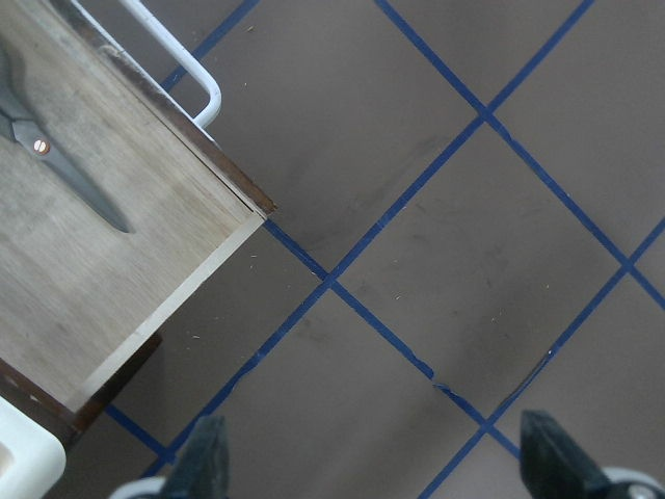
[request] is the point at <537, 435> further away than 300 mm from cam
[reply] Nope
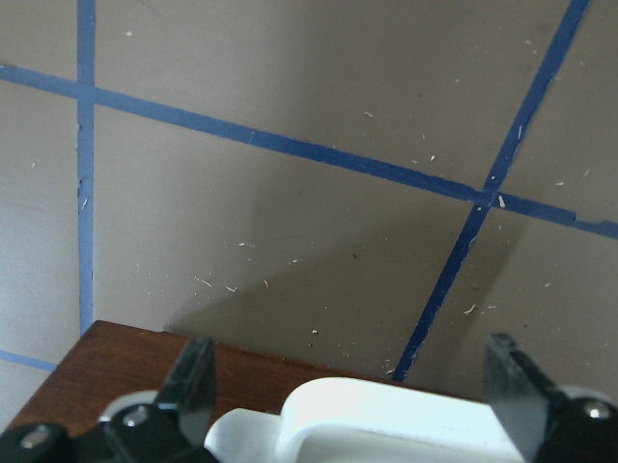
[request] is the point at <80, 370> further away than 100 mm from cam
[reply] Yep
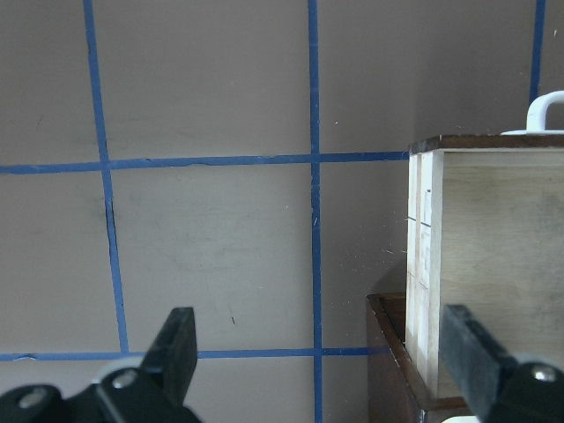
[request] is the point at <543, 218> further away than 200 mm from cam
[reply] Yep
